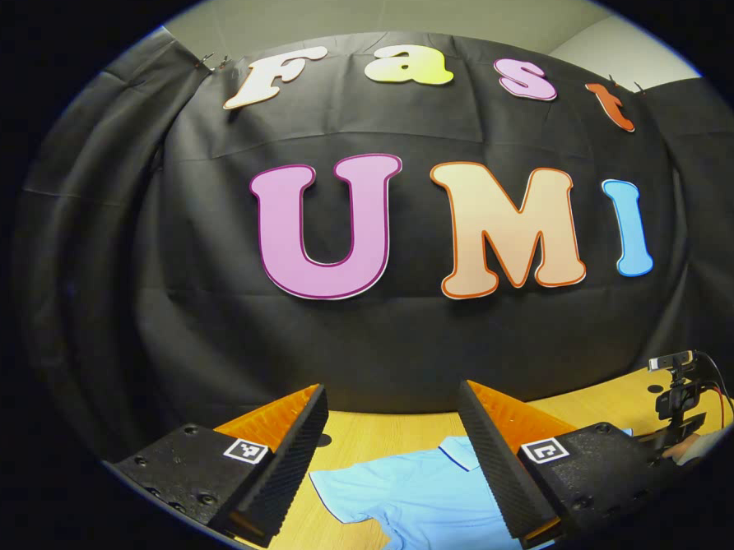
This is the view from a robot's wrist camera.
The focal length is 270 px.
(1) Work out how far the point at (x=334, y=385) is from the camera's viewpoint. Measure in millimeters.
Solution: 506mm.
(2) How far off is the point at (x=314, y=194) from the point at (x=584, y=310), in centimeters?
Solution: I get 62cm.
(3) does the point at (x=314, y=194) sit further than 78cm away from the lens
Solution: no
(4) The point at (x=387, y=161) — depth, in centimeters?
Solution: The point at (x=387, y=161) sits about 45cm away.
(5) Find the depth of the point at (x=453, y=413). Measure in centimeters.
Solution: The point at (x=453, y=413) sits about 48cm away.
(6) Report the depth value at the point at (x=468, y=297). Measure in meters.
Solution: 0.44m, roughly.
